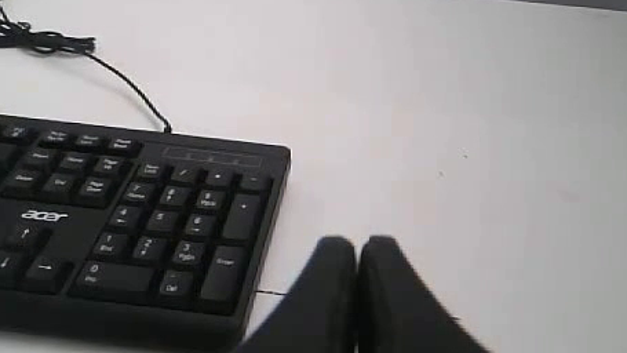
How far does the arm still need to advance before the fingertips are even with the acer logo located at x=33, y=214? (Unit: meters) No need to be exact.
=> 0.21 meters.
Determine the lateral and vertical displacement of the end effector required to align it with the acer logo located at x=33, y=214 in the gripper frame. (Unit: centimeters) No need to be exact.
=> It's 16 centimeters to the left and 9 centimeters down in the gripper's frame.
